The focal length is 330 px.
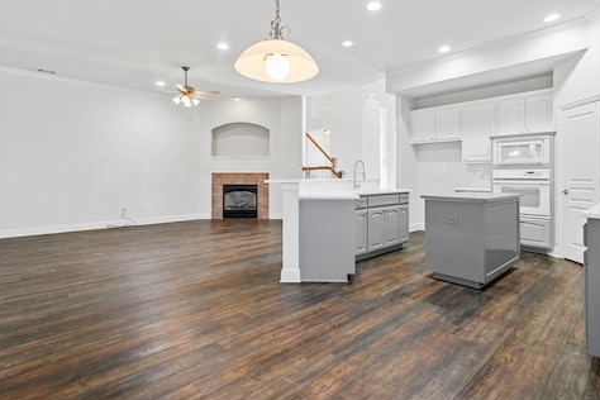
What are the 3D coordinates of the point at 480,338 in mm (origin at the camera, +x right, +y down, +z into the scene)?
(1256, 952, 2276)

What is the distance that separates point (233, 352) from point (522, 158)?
15.2 ft

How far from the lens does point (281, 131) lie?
874 cm

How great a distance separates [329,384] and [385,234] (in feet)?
9.80

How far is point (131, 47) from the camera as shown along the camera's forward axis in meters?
5.15

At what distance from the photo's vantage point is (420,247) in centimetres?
505

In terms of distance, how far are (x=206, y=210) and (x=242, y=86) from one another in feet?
11.3

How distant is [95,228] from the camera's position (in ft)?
24.2

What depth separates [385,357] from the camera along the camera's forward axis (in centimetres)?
209

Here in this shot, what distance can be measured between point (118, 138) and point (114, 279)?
481cm

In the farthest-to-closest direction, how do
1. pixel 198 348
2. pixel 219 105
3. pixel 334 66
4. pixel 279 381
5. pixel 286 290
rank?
pixel 219 105, pixel 334 66, pixel 286 290, pixel 198 348, pixel 279 381

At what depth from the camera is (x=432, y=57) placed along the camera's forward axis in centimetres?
532

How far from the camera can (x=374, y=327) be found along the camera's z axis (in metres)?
2.50

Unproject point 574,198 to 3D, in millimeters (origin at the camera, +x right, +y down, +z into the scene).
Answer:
(3547, -30, 4047)

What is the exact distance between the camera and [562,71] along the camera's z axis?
4183 millimetres

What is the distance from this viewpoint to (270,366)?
2.04 metres

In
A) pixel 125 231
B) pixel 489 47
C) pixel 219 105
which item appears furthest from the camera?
pixel 219 105

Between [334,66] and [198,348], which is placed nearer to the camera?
[198,348]

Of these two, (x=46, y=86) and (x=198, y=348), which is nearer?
(x=198, y=348)

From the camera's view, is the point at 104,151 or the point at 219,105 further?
the point at 219,105

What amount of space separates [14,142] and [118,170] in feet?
5.82

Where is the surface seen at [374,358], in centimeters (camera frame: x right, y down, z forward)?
(47, 97, 208)

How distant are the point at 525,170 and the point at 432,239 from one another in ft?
7.49
